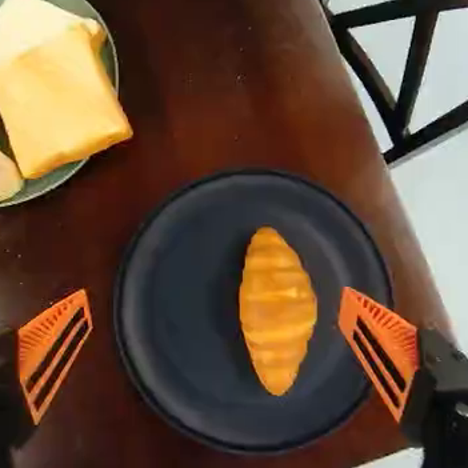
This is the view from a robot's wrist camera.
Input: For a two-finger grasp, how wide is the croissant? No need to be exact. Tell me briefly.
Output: Close to 7cm.
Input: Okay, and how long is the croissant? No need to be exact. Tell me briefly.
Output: It's about 14cm long.
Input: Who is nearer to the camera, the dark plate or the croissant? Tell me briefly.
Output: I'd say the croissant.
